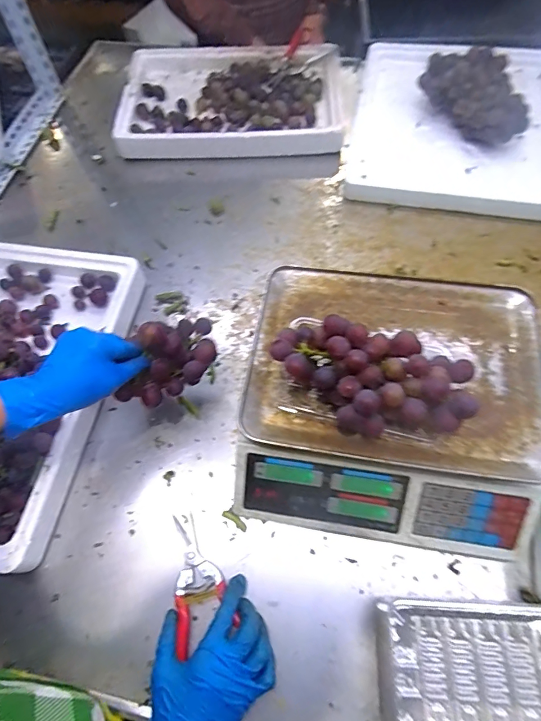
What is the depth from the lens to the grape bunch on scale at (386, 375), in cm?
42.7
